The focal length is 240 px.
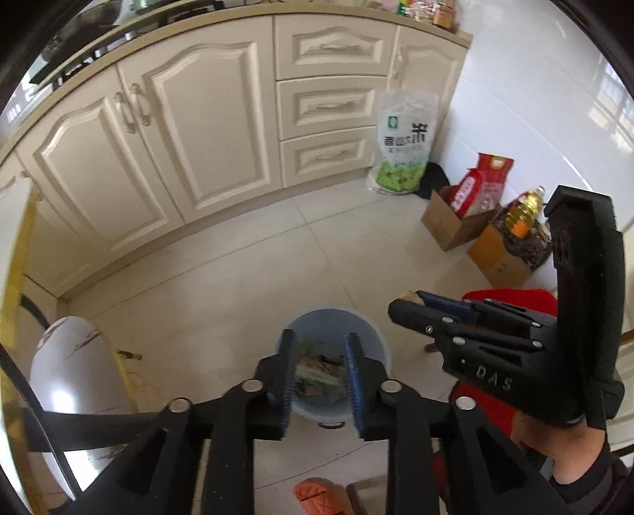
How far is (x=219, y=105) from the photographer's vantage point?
1.584 feet

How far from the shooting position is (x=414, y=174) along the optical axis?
89.7 centimetres

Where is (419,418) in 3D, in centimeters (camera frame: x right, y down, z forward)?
(3.1, 4.2, 6.1)

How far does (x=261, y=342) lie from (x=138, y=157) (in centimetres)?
66.0

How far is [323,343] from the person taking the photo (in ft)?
2.181

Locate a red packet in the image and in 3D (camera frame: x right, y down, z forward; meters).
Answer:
(481, 185), at (0.603, -0.340, 0.714)

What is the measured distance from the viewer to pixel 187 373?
0.659 m

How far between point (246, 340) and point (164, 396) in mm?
351

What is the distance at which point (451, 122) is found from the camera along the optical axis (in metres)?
0.811

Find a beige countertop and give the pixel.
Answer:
[428,29]

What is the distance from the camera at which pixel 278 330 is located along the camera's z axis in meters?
0.745

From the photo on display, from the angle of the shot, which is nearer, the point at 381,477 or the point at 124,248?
the point at 381,477

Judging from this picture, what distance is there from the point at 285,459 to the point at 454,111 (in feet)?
4.707

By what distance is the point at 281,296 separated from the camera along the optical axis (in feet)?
2.614

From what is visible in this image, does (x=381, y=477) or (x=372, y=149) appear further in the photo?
(x=372, y=149)

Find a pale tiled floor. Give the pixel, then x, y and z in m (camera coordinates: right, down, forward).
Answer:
(246,277), at (-0.246, -0.002, 0.820)

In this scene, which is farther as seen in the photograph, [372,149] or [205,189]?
[372,149]

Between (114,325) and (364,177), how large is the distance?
1248 millimetres

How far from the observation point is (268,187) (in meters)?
0.845

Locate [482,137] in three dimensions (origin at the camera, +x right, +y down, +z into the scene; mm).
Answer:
(670, -573, 712)

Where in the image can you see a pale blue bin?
[372, 337]
